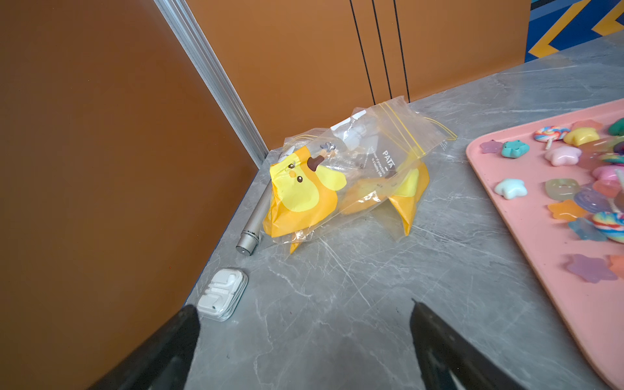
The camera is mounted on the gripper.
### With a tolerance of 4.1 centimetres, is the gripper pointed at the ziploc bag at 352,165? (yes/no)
No

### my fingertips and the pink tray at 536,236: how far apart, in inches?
About 8.6 inches

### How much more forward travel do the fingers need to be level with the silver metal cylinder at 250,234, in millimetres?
About 203 millimetres

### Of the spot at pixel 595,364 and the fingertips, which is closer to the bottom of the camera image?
The spot at pixel 595,364

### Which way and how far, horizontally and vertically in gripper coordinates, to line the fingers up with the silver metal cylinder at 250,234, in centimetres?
8.2 centimetres left, 11.4 centimetres down

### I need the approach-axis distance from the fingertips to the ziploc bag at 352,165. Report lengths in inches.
About 7.1 inches

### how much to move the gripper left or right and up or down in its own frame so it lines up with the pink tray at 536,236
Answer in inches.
7.8 inches right, 1.1 inches down

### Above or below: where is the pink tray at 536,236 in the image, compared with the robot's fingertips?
Above

